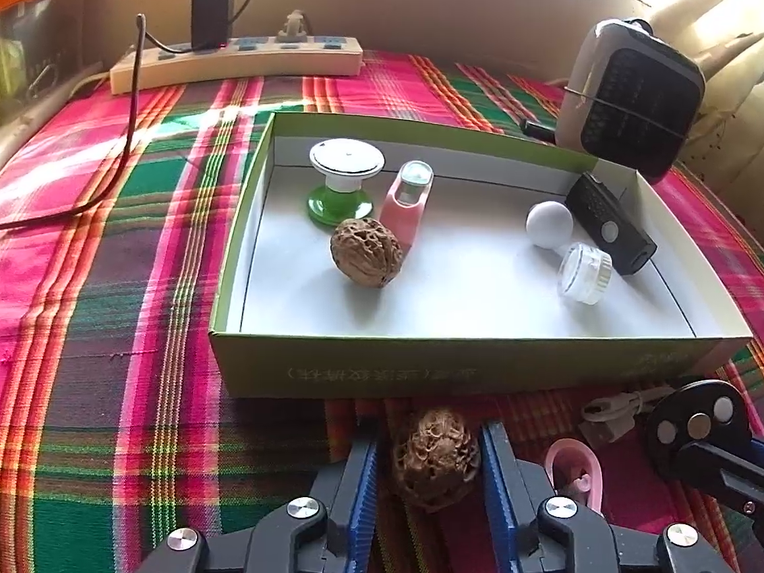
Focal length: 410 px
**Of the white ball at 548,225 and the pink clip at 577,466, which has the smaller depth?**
The pink clip

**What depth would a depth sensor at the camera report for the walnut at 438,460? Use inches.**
Around 4.1 inches

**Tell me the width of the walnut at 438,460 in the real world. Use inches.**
Around 1.0 inches

